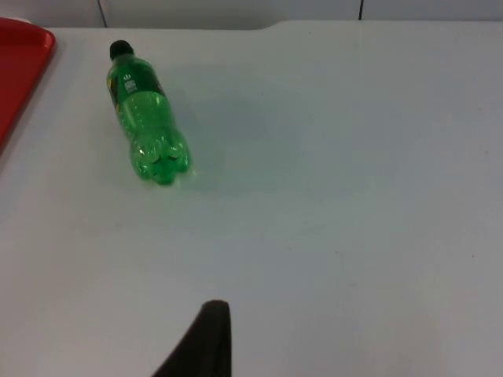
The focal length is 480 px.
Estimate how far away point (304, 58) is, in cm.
67.2
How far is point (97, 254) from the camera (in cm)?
47.4
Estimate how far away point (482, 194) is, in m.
0.51
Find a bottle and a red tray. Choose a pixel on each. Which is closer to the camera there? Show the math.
Bottle: at (159, 151), depth: about 50.0 cm
Red tray: at (27, 45), depth: about 70.5 cm
Comparison: 50.0 < 70.5
Answer: bottle
